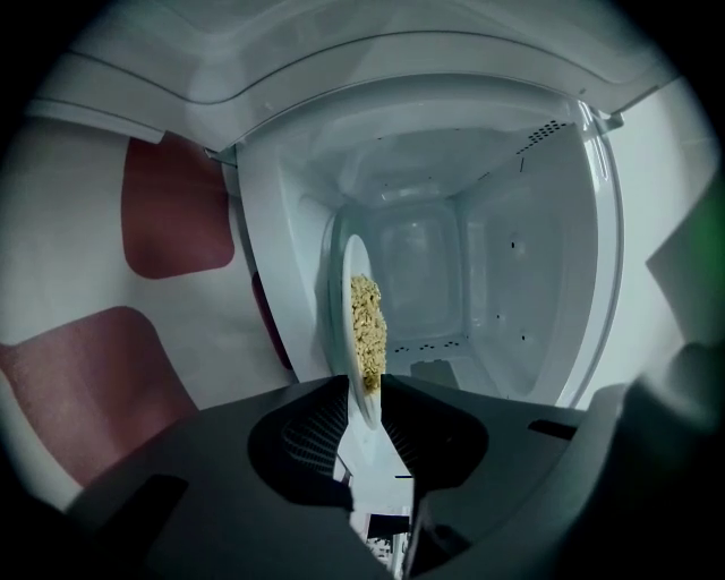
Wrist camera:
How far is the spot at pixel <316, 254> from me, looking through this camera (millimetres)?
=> 104mm.
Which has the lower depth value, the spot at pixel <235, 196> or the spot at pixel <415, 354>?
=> The spot at pixel <235, 196>.
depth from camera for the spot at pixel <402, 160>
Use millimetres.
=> 131mm.
